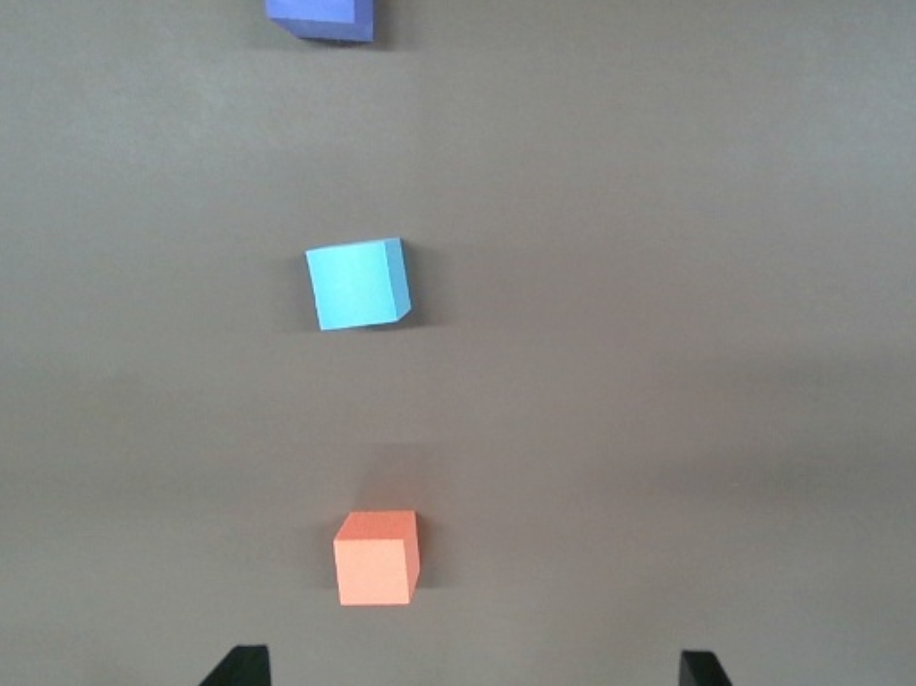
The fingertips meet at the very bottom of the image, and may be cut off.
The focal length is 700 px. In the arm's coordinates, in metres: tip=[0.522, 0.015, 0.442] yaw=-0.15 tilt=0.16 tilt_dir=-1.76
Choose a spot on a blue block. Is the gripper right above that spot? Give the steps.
Blue block: at (357, 276)
Going straight down, the gripper lands at: (513, 340)
Error right in the picture ≈ -0.114 m
Error up in the picture ≈ 0.060 m
Picture right, in the arm's axes = (cos(yaw), sin(yaw)) = (cos(-0.15), sin(-0.15)) = (0.989, -0.149)
Picture up, in the arm's axes = (-sin(yaw), cos(yaw)) = (0.149, 0.989)
Move = error right × picture right + error up × picture up = -0.114 × (0.989, -0.149) + 0.060 × (0.149, 0.989) = (-0.104, 0.076) m
New position = tip + move = (0.522, 0.015) + (-0.104, 0.076) = (0.418, 0.091) m
Length of the move = √((-0.104)² + 0.076²) = 0.129 m
Lined up (within 0.02 m)? 0.129 ≥ 0.02, so no
